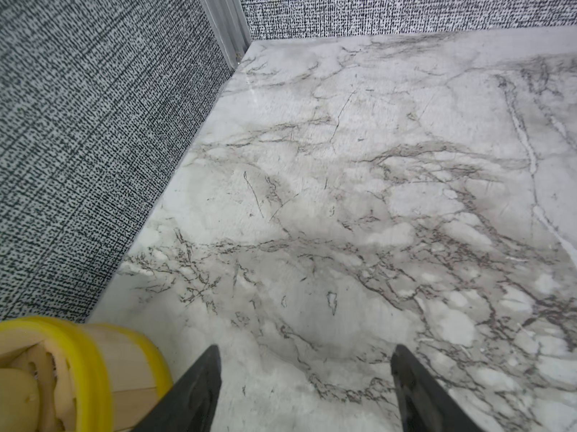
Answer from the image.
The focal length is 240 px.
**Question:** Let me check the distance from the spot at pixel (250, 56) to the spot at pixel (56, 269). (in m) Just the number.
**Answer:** 0.352

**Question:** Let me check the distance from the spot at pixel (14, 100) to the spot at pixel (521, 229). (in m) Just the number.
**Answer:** 0.411

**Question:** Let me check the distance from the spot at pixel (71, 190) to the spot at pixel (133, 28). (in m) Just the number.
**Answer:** 0.189

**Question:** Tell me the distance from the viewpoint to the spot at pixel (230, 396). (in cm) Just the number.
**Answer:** 16.5

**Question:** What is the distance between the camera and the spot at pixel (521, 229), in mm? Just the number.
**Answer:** 172

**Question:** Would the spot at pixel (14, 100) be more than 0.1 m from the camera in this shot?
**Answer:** yes

